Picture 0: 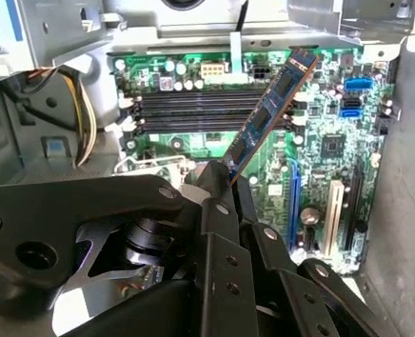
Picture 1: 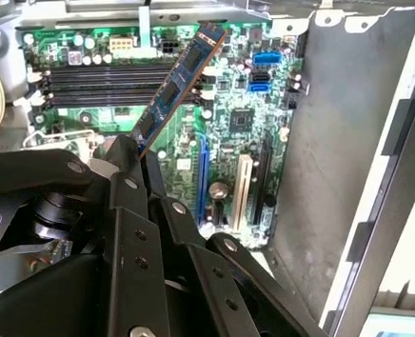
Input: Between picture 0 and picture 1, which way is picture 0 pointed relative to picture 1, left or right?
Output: Left.
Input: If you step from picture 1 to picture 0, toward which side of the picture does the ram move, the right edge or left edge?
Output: Right edge.
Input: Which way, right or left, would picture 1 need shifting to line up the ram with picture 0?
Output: Right.
